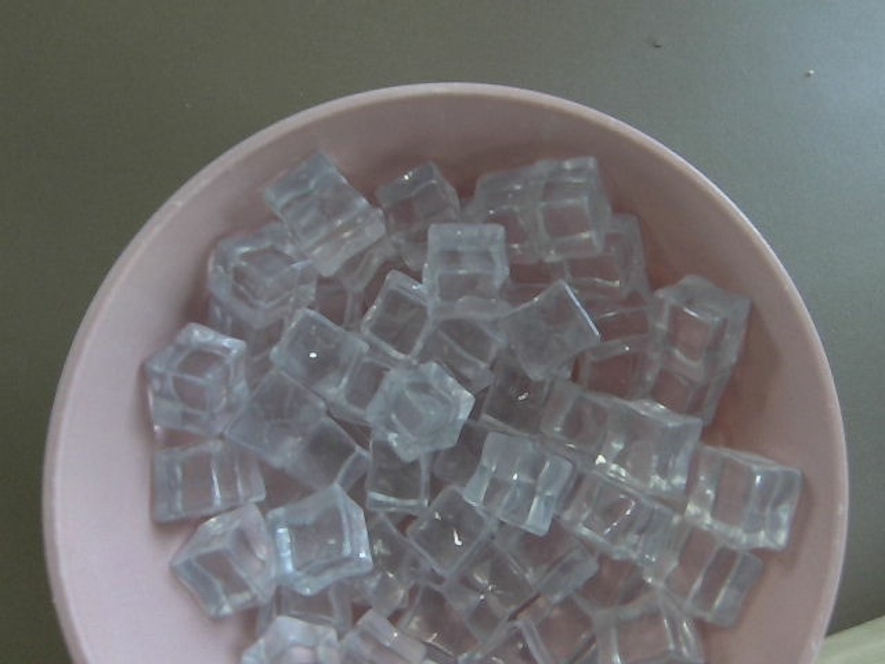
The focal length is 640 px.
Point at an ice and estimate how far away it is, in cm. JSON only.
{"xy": [226, 567], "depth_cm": 18.4}
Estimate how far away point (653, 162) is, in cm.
17.5
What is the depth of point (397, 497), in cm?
20.4
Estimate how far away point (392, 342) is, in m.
0.20
